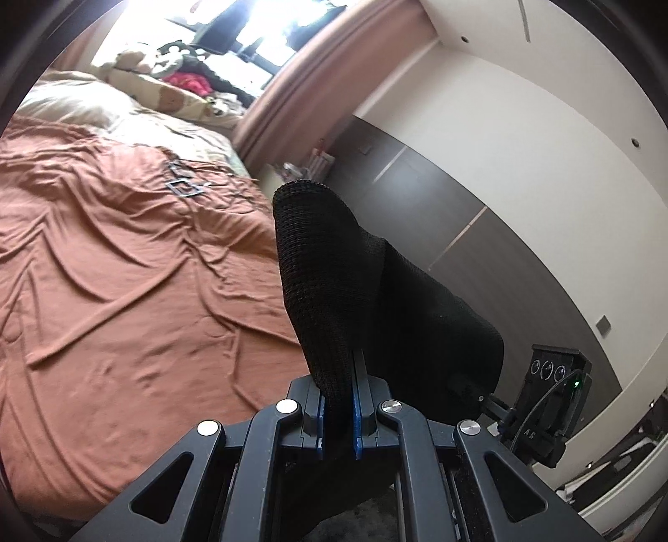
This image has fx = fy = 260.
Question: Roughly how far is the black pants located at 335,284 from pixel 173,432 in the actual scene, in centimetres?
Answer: 31.7 cm

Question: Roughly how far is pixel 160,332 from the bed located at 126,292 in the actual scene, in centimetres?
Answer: 10.2 cm

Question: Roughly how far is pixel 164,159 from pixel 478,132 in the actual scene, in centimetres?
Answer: 175.7 cm

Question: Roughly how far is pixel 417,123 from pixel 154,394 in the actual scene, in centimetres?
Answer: 201.6 cm

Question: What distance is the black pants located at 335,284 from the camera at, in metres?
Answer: 0.111 m

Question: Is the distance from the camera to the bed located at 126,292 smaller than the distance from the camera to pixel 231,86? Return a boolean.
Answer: true

